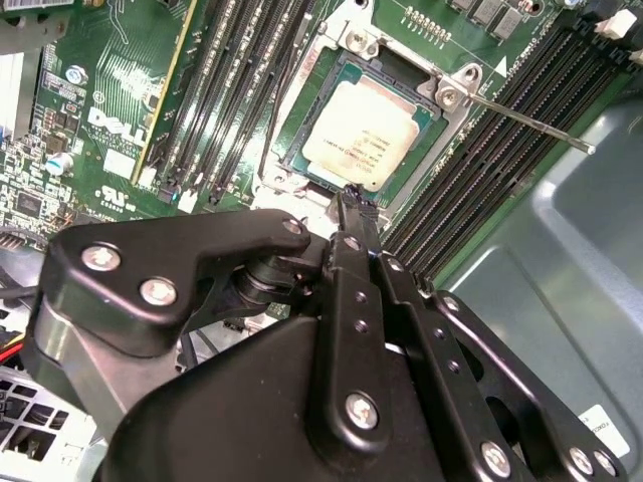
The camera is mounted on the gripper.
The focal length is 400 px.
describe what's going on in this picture a black robotic gripper with several jointed fingers reaches in over a green circuit board inside a computer case. its fingertips are near a processor with a silver metal lid, with rows of dark memory slots on both sides. a grey metal panel is on the right, and some cables and a white grille show at the lower left.
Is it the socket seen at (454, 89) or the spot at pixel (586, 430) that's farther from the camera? The socket seen at (454, 89), I'd say.
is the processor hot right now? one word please unknown
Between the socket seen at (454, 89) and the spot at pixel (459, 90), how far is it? They're about 0.3cm apart.
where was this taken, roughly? inside an open computer case
